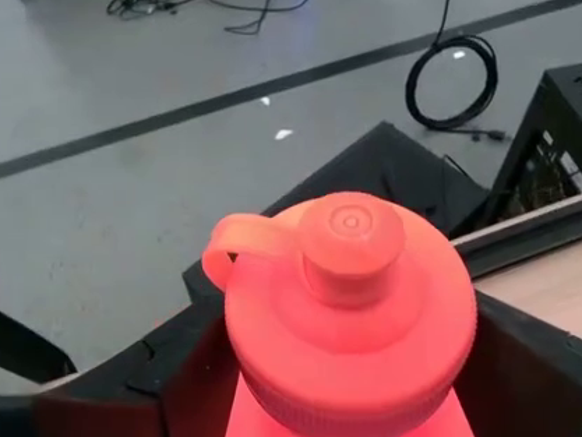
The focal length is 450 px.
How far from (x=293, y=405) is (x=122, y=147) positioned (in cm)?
160.7

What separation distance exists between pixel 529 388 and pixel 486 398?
1.5cm

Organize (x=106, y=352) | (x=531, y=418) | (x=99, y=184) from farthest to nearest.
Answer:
(x=99, y=184), (x=106, y=352), (x=531, y=418)

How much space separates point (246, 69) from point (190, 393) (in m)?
1.739

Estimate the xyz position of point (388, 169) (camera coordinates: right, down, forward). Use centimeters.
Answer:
(17.3, -8.6, 79.6)

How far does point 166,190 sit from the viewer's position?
1.429 meters

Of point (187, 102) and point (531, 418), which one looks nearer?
point (531, 418)

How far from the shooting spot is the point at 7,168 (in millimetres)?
1561

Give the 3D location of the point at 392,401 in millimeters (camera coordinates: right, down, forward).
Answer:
(17, 30, 74)

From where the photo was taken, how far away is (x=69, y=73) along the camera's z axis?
1.807 m

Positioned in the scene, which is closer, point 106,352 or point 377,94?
point 106,352

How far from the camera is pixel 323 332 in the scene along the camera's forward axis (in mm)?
79

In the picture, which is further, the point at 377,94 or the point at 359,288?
the point at 377,94

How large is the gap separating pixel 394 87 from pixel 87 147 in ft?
3.561

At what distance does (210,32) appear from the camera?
184.3cm

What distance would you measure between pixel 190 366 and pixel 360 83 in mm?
1623

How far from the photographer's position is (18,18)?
2.060m

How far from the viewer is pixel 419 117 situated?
1403mm

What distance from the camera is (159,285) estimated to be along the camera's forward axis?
1250 mm

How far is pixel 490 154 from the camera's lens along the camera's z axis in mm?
1360

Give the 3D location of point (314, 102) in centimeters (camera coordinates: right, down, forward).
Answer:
(8.3, -40.1, 156.4)

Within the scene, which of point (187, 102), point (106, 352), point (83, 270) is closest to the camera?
point (106, 352)

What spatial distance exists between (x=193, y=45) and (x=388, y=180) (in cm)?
132.6
